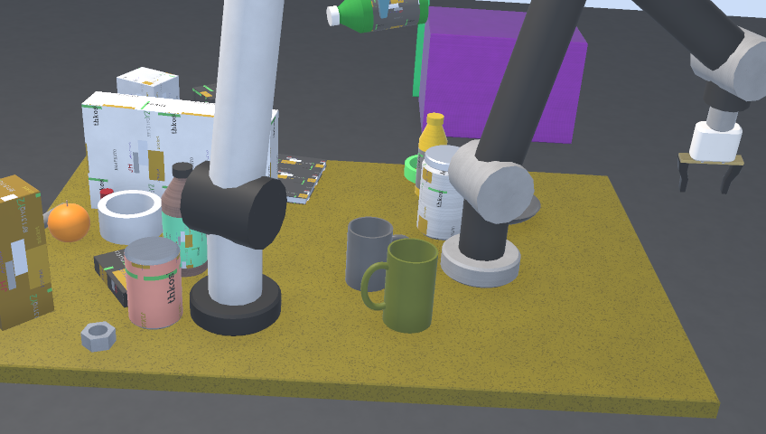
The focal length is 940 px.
true distance the nut at (98, 336) to the bottle at (370, 18) (metres): 0.6
distant one of the bottle at (370, 18), the nut at (98, 336): bottle
range pixel (390, 207) to the mug at (368, 250) (metres): 0.3
pixel (680, 387) z-depth (metres): 1.2
